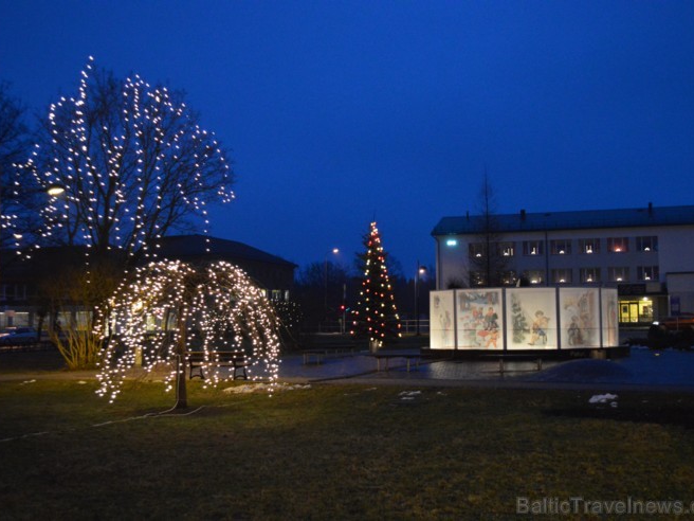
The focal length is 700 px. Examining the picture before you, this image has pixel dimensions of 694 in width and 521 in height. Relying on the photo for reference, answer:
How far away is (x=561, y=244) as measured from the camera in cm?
6928

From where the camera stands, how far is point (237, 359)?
21.1 meters

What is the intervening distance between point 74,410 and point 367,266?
24.8m

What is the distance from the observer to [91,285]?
88.5 feet

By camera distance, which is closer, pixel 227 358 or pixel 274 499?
pixel 274 499

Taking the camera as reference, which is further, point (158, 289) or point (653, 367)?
point (653, 367)

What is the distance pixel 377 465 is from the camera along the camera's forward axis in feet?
28.4

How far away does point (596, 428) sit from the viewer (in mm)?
10836

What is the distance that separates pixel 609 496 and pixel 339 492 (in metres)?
2.75

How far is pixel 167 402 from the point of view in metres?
15.8

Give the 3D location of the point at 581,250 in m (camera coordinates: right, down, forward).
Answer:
(23.17, -0.99, 68.68)

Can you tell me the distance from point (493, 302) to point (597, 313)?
4012mm

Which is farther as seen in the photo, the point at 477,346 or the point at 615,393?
the point at 477,346

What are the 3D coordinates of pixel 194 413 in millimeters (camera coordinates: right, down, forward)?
(-3033, 3035, 13963)

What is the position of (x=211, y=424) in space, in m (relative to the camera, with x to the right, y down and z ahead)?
(-2.41, 2.90, 12.47)

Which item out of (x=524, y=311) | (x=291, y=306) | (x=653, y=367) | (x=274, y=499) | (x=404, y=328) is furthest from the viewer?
(x=404, y=328)

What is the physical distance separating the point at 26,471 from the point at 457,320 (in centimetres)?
1969

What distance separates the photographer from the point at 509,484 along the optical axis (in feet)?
24.7

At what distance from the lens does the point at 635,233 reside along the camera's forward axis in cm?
6664

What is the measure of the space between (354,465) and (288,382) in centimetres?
1079

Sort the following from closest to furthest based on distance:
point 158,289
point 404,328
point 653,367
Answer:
point 158,289 → point 653,367 → point 404,328

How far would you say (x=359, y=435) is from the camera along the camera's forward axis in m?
10.9

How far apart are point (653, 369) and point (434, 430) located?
12540 mm
